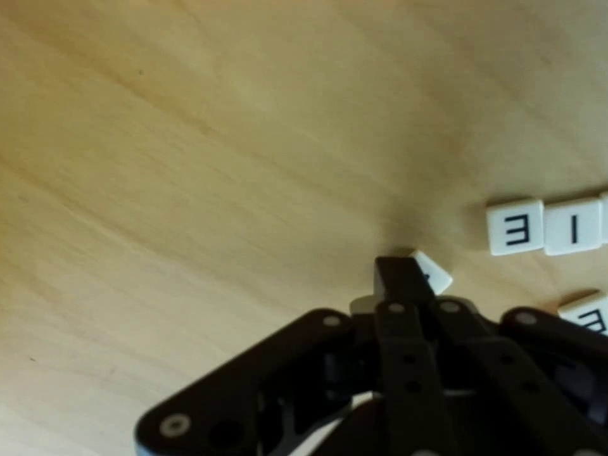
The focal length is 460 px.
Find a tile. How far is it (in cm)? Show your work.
Position in the image: (572, 217)
Opposite edges: (544, 230), (601, 222)
Size in the image = sqrt((601 - 544)^2 + (230 - 222)^2) = 58 px
True size: about 1.9 cm
Depth = focal length * true size / size in the image = 460 * 1.9 / 58 = 15.1 cm
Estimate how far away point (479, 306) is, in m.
0.18
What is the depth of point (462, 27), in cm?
14.3
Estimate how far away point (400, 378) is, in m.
0.09
